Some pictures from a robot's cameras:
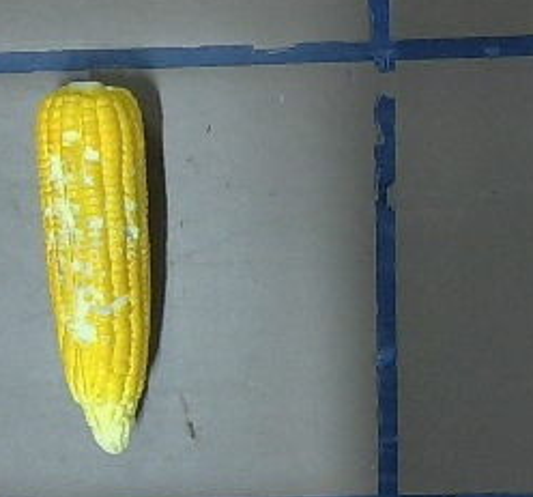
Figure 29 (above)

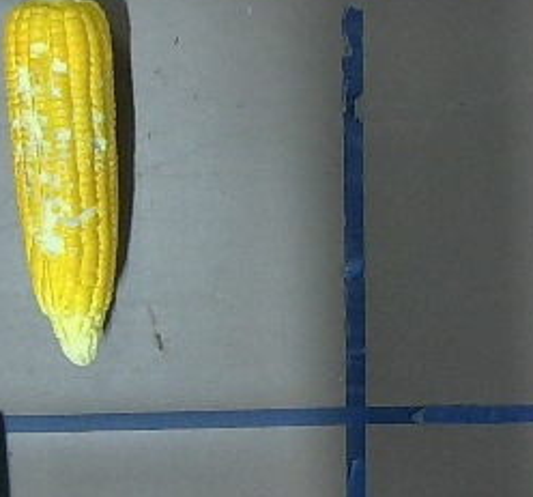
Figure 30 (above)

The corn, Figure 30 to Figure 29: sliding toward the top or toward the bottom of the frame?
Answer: Toward the bottom.
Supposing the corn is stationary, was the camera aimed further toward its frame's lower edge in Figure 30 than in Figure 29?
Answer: Yes.
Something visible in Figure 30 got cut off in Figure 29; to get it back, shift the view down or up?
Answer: Down.
